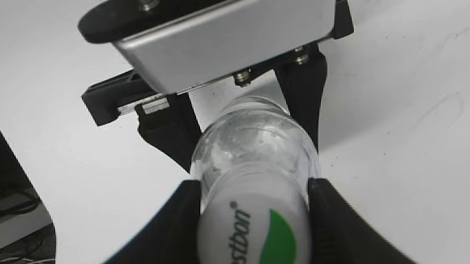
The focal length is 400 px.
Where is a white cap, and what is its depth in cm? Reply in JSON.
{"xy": [254, 241], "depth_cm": 9.7}
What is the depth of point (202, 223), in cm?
10.1
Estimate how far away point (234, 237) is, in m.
0.098
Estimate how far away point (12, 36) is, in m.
0.270
